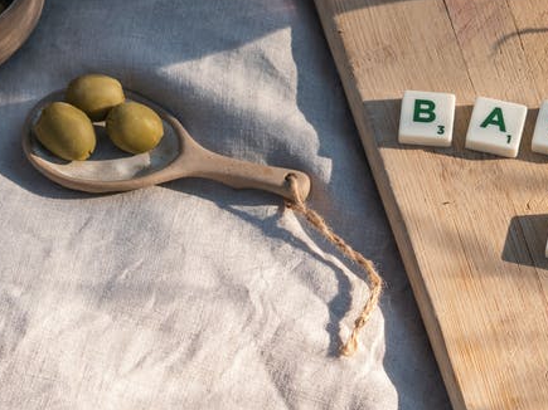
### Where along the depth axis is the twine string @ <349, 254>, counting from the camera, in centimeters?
approximately 86.4 centimeters

